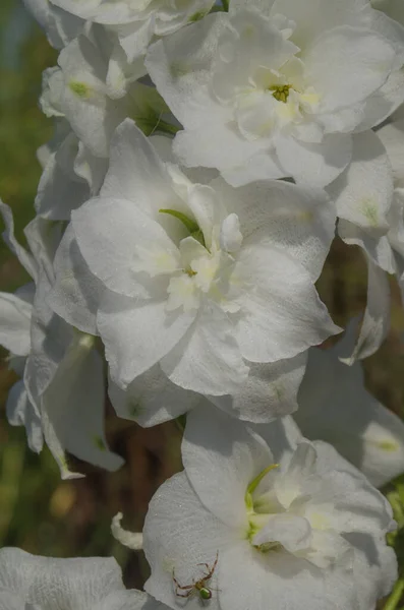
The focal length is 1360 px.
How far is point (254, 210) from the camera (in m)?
0.256
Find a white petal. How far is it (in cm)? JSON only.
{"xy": [78, 406], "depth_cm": 29.8}
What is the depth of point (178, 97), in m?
0.260
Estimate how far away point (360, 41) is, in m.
0.260
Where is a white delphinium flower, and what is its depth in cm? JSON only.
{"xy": [200, 269], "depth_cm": 25.5}
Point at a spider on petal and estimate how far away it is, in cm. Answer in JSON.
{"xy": [197, 584], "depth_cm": 25.9}
